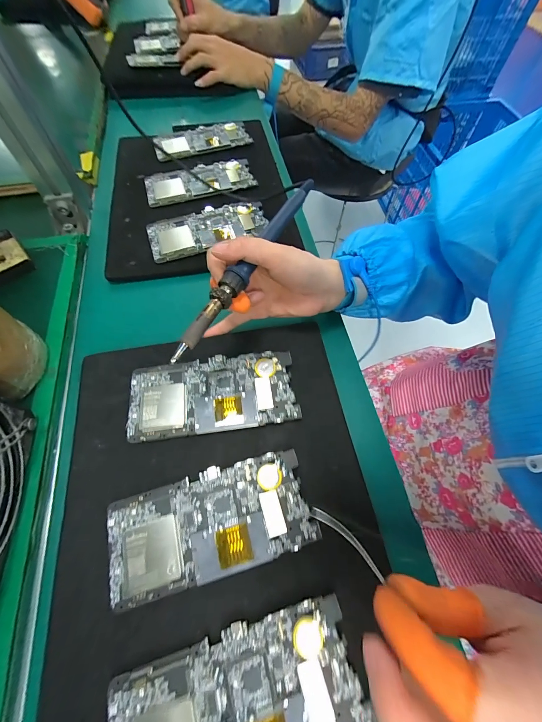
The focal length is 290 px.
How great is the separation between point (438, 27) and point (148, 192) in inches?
22.37

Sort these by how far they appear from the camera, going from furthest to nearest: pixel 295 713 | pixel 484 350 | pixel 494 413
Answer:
pixel 484 350, pixel 494 413, pixel 295 713

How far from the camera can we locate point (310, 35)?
72.4cm

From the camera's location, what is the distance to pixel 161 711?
0.179 meters

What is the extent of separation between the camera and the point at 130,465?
250 millimetres

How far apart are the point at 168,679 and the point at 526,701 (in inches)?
7.72

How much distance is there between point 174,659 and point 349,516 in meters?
0.151

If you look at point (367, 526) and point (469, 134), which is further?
point (469, 134)

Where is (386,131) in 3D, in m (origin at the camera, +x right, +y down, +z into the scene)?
(0.288, -0.573, 0.725)

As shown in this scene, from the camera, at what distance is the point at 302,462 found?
0.851 feet

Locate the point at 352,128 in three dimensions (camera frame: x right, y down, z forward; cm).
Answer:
(18.1, -51.5, 64.2)

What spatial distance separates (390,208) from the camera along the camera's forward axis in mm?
1371

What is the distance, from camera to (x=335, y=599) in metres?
0.204

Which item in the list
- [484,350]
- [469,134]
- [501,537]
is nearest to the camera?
[501,537]

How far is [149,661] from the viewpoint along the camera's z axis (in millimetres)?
191

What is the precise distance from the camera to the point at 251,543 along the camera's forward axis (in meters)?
0.217

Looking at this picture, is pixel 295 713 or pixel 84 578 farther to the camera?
pixel 84 578

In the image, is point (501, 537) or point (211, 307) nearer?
point (211, 307)

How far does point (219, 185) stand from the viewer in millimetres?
411

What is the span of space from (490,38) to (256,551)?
68.36 inches

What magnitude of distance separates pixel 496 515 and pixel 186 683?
287mm

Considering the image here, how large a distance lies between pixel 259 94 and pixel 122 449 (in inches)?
28.46

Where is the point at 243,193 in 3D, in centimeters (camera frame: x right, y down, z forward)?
(-3.8, -23.4, 40.6)
